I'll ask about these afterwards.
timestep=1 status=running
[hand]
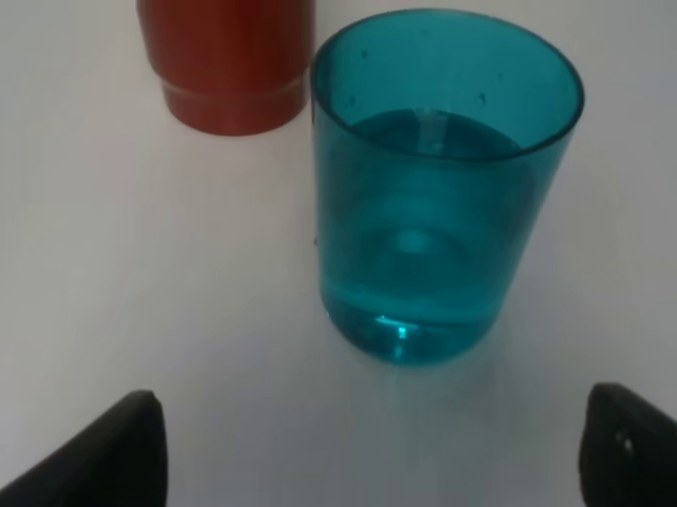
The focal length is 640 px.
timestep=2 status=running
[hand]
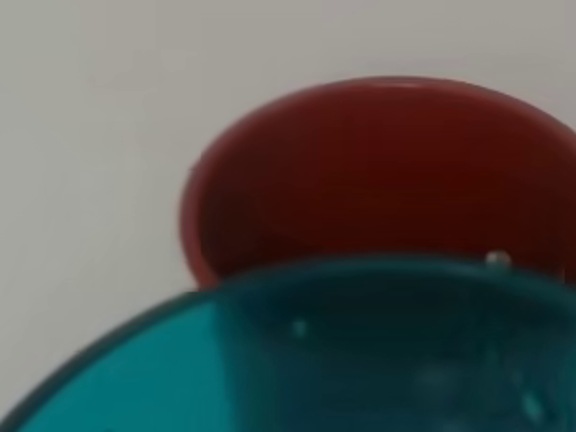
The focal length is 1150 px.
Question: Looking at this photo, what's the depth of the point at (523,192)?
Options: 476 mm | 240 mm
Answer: 240 mm

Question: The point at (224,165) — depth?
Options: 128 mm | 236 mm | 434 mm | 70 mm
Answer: 236 mm

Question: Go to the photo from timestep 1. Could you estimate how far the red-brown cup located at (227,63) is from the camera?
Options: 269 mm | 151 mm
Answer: 269 mm

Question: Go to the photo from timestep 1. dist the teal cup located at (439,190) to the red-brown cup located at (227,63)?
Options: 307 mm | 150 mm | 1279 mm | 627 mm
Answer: 150 mm

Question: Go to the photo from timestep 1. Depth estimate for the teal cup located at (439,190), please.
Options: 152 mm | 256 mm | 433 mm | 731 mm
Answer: 152 mm

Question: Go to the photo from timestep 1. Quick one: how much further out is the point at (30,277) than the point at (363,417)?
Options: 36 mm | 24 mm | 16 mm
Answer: 36 mm

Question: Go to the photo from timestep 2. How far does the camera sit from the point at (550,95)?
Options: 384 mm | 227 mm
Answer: 384 mm

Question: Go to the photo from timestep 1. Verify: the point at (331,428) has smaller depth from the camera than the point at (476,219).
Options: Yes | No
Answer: No

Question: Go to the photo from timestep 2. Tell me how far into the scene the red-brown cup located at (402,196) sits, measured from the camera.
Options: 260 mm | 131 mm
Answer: 260 mm

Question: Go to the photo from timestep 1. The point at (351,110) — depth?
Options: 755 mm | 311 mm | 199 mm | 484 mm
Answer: 199 mm

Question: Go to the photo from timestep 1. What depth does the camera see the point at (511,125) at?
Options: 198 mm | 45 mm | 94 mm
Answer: 198 mm

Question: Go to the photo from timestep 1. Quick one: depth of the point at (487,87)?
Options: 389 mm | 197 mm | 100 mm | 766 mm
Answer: 197 mm

